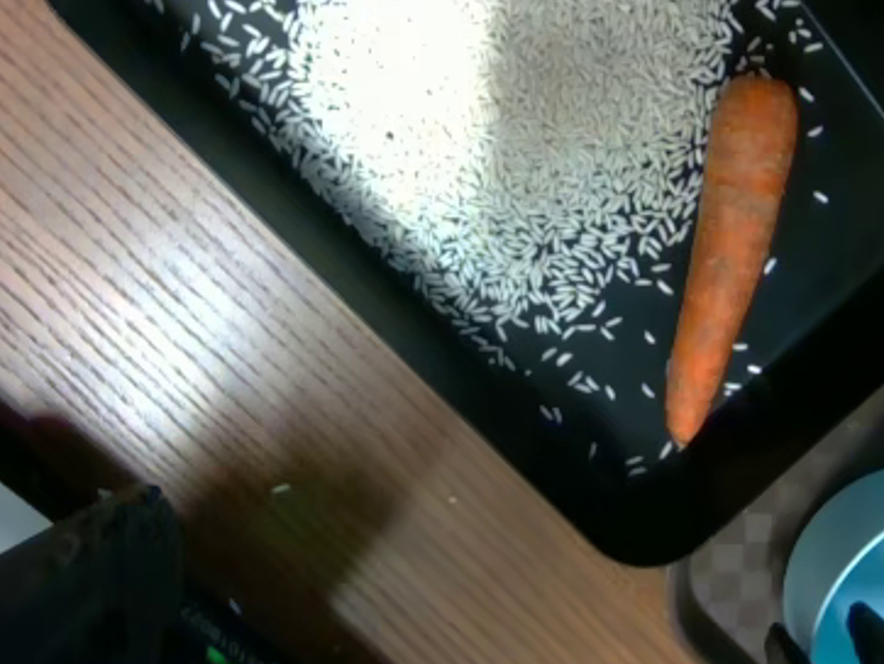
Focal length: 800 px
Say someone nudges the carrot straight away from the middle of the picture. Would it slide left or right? right
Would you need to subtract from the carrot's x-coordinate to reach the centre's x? yes
